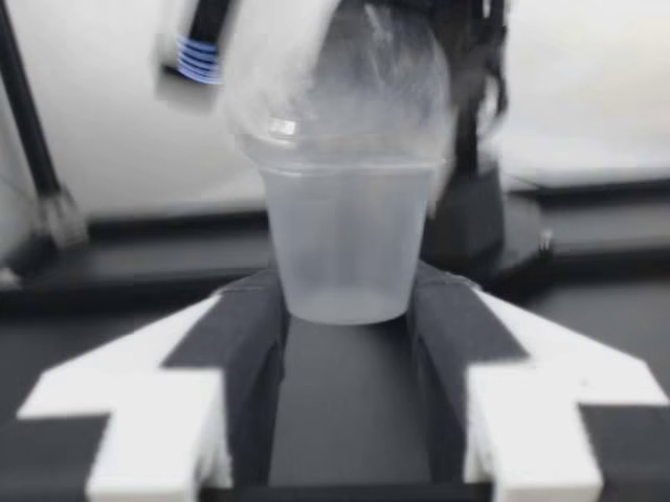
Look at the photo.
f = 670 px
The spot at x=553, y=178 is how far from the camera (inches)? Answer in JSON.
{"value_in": 29.3}

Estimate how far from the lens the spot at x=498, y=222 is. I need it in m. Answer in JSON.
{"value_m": 0.564}

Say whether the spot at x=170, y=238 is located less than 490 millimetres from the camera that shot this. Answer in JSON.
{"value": false}

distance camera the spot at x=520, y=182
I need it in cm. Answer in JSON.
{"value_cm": 74.2}

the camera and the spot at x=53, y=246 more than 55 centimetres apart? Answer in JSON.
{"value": true}

